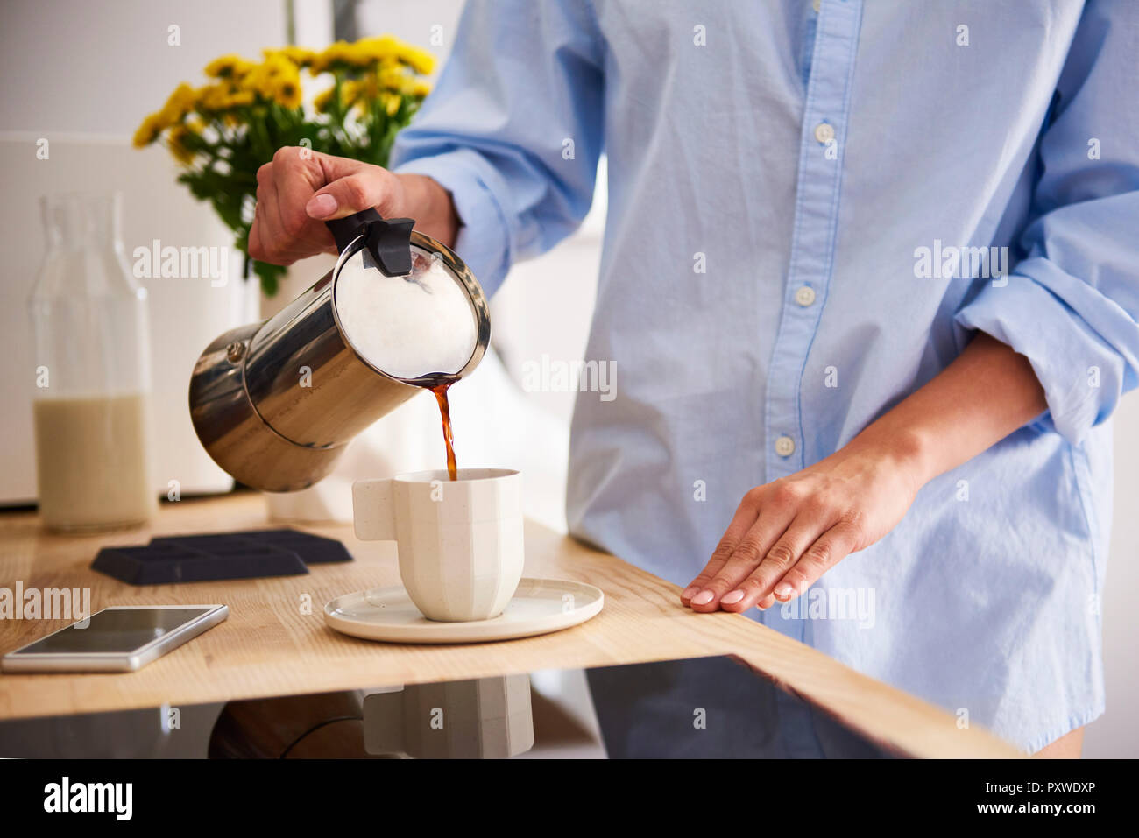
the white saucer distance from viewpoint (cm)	70.6
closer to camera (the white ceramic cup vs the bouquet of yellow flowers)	white ceramic cup
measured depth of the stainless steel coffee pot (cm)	75.1
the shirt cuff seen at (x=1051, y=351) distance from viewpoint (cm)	83.1
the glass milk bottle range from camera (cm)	112.9
